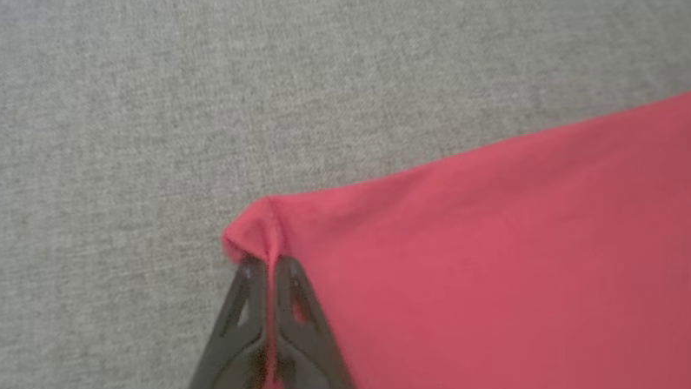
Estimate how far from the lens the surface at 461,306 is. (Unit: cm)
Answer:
Around 10.2 cm.
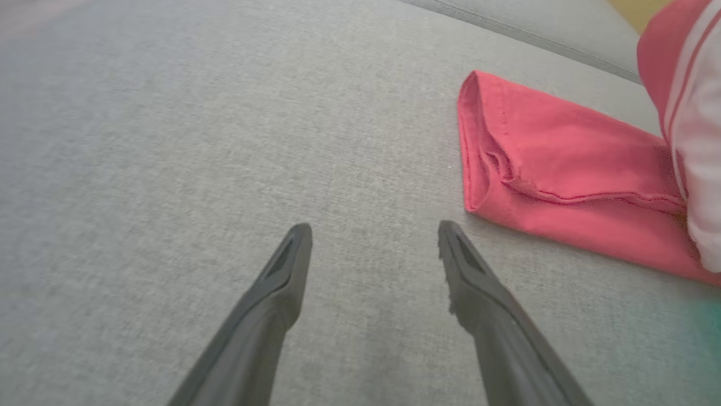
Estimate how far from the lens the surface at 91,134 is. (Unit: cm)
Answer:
Around 15.8 cm.
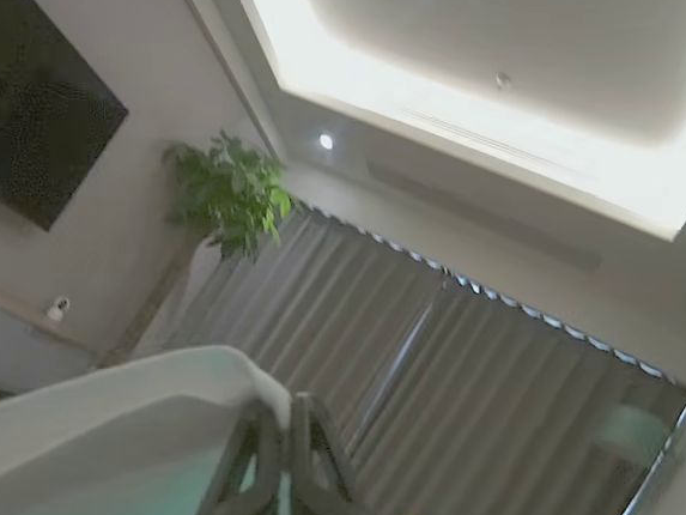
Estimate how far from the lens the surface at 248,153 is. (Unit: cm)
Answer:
Around 355.9 cm.
